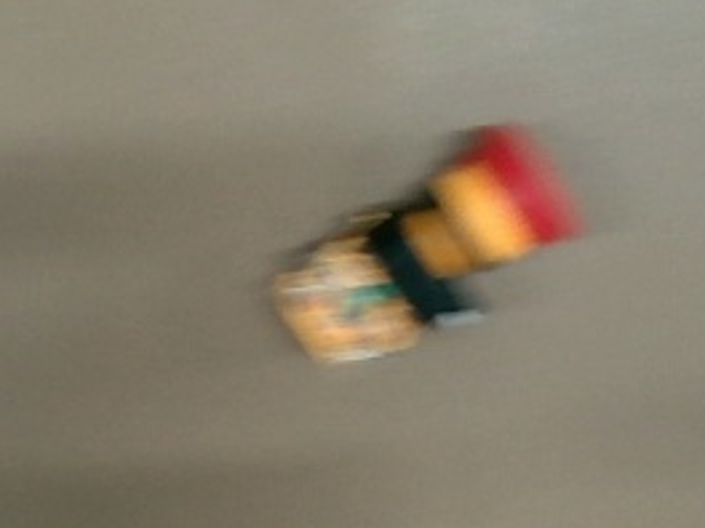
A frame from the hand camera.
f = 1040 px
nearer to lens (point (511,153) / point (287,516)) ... point (511,153)
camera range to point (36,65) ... 29.9 cm
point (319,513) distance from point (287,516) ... 1.0 cm
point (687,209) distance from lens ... 31.2 cm
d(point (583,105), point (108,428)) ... 17.2 cm
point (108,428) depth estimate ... 31.6 cm
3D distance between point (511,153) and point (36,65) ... 13.5 cm
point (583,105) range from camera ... 30.6 cm
